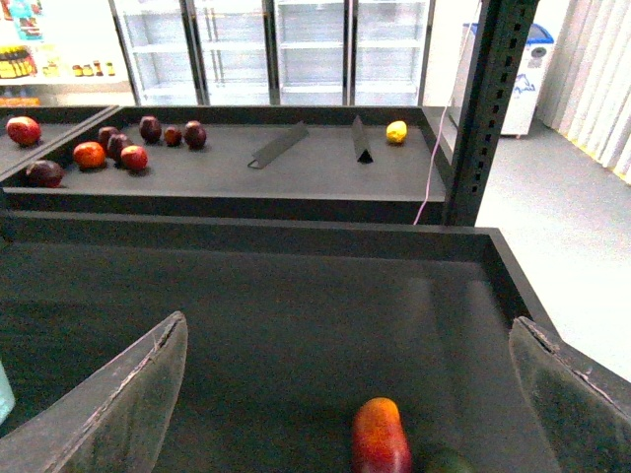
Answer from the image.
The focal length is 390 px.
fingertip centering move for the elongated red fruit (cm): right 6.4 / down 35.1
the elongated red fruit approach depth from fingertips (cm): 19.4
